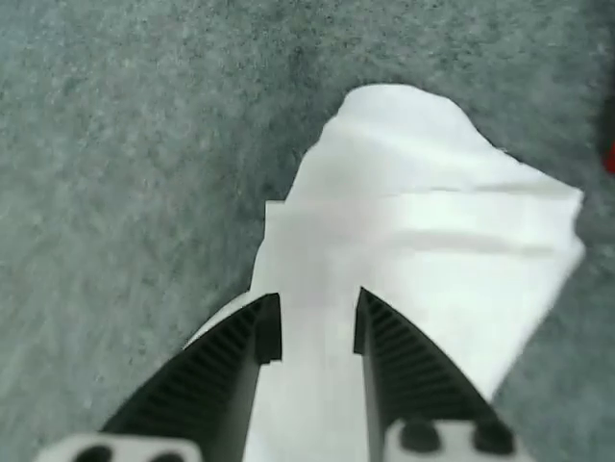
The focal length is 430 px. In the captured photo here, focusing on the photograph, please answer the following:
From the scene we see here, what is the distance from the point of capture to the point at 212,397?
8.9 cm

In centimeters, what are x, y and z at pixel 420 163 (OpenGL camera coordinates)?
(5.2, 3.1, -19.7)

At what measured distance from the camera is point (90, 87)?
23.0cm

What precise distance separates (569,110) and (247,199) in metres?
0.149

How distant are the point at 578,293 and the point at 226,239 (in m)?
0.157

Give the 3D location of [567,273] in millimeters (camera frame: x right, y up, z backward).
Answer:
(110, -18, -184)

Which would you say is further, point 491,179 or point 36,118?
point 36,118

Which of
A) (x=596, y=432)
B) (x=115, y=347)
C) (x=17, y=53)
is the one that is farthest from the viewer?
(x=17, y=53)

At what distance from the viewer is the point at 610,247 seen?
0.597 feet

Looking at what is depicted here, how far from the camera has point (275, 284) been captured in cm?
20.4

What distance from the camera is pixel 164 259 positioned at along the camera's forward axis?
0.702 feet

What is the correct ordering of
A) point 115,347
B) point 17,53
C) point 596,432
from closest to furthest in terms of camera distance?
point 596,432, point 115,347, point 17,53

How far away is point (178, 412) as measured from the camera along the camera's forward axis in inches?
3.32

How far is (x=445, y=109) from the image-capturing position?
0.648 feet

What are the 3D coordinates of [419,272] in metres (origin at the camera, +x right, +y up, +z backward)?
(0.050, -0.018, -0.193)

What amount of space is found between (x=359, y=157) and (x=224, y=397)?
137 mm

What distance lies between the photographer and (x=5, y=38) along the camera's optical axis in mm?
242

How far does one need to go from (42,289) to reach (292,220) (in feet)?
0.440

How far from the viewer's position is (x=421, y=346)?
101mm

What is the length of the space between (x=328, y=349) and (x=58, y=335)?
137mm

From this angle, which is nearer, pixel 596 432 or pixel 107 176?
pixel 596 432

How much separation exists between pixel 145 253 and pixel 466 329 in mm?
155

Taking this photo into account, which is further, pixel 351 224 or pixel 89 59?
pixel 89 59
